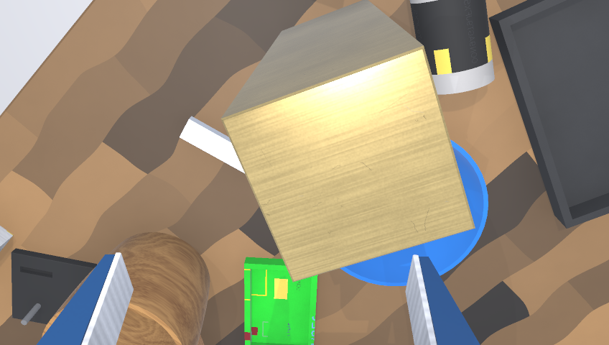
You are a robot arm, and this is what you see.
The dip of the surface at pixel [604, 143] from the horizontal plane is 0 deg.
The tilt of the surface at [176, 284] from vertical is 2 deg.
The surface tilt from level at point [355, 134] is 0 deg.
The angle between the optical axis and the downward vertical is 22 deg.
